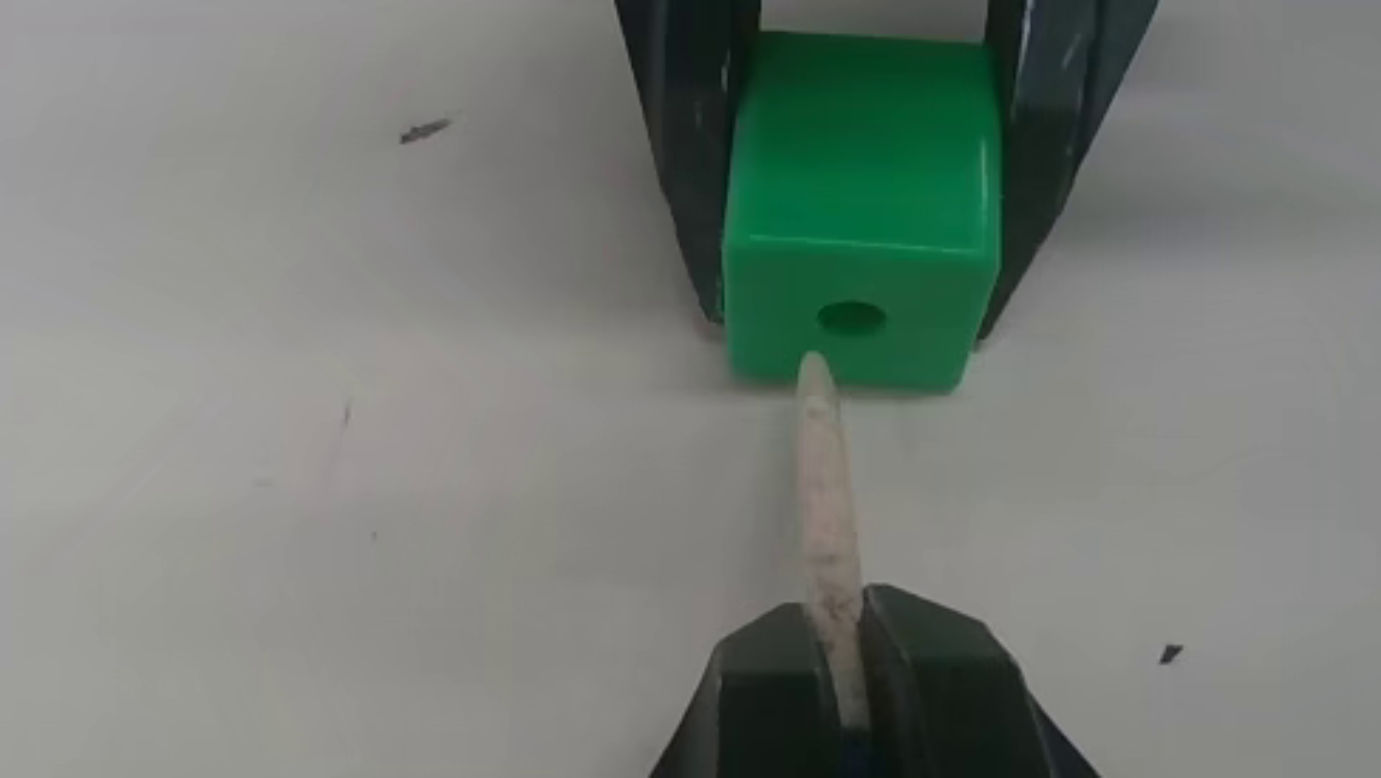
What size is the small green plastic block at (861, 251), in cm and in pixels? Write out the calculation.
Physical size ≈ 3.6 cm
Opposite edges: (853, 383), (875, 38)
Size in the image = √((875 − 853)² + (383 − 38)²) = 346 px
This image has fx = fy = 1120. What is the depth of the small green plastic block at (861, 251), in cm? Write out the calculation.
Distance from the camera = focal length × physical size ÷ size in the image = 1120 × 3.6 ÷ 346 = 11.7 cm
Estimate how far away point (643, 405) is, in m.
0.129
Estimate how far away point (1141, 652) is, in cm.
11.4
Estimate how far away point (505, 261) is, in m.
0.139
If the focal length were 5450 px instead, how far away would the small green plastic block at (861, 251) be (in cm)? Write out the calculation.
Distance from the camera = focal length × physical size ÷ size in the image = 5450 × 3.6 ÷ 346 = 56.7 cm
